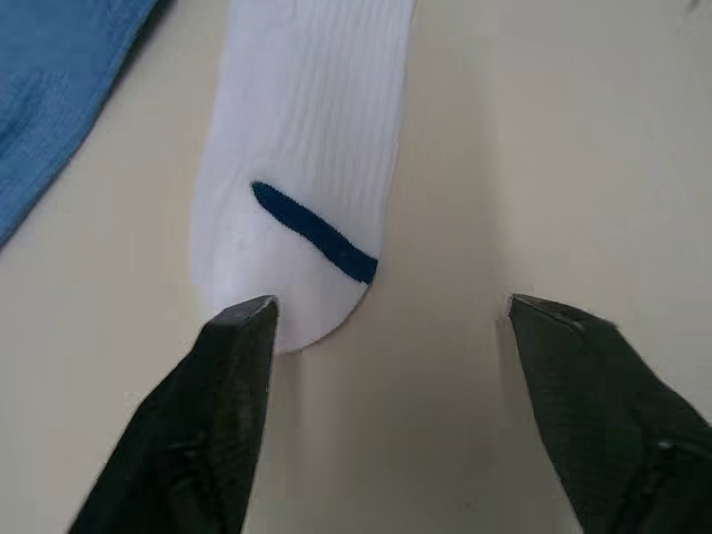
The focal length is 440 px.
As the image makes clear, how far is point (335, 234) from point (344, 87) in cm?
5.0

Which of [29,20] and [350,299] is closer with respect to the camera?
[350,299]

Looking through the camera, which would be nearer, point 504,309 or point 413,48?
point 504,309

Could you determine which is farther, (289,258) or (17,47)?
(17,47)

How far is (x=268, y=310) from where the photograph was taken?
0.300 feet

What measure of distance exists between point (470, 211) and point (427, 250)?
16mm

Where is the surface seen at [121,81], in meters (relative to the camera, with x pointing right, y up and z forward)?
(-0.093, 0.073, 0.173)

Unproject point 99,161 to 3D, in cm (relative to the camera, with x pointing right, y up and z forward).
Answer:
(-9.6, 3.9, 16.3)

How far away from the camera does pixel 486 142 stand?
125mm

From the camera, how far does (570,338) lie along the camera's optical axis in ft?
0.238

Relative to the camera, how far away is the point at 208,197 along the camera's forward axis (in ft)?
0.449

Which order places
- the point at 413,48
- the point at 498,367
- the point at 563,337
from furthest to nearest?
the point at 413,48 → the point at 498,367 → the point at 563,337

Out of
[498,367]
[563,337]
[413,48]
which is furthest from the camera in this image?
[413,48]

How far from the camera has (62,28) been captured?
163mm

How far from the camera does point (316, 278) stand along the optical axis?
0.121 meters

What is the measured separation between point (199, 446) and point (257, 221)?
77 millimetres

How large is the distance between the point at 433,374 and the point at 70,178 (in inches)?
5.92

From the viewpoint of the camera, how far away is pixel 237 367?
6.8 centimetres

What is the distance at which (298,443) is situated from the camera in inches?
4.41

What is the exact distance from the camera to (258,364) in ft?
0.266

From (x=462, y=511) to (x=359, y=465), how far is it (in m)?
0.026

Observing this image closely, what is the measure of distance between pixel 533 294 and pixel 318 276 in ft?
0.183

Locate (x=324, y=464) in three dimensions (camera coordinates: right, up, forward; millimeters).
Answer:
(-8, -49, 109)
